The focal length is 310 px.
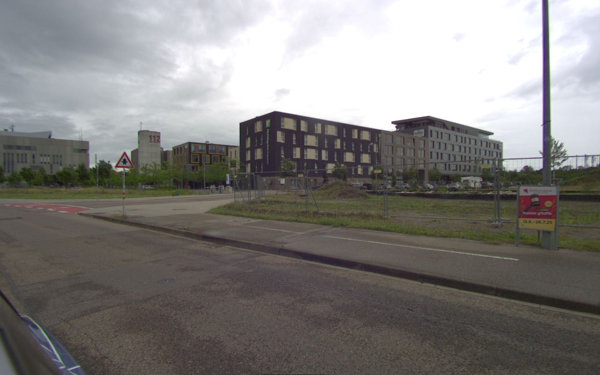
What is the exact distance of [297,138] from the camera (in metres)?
68.9

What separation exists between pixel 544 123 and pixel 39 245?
1274 cm

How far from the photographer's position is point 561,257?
5750mm

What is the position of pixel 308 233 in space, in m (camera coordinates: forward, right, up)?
(9.39, 0.40, -1.37)

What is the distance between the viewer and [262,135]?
6897 centimetres

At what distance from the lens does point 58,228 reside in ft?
41.2

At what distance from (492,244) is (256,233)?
244 inches

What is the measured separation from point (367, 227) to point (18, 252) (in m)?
9.40

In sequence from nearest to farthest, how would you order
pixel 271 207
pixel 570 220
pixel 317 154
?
1. pixel 570 220
2. pixel 271 207
3. pixel 317 154

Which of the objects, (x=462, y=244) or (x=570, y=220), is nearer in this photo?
(x=462, y=244)

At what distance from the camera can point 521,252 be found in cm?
635

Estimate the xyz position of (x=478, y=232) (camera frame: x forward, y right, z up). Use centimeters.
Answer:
(866, 508, -126)

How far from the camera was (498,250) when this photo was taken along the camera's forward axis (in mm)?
6456

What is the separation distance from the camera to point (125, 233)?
36.6 feet

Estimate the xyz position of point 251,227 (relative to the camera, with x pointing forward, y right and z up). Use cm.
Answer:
(1075, -151, -139)

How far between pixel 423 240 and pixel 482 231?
2486 mm

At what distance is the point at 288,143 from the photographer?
67.2 metres

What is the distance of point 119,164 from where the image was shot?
13976 mm

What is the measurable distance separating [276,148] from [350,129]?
24.0 m

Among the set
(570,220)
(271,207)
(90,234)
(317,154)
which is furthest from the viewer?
(317,154)

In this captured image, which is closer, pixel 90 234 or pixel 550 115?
pixel 550 115

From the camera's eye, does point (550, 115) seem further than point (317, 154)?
No

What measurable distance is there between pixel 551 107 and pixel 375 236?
469 cm
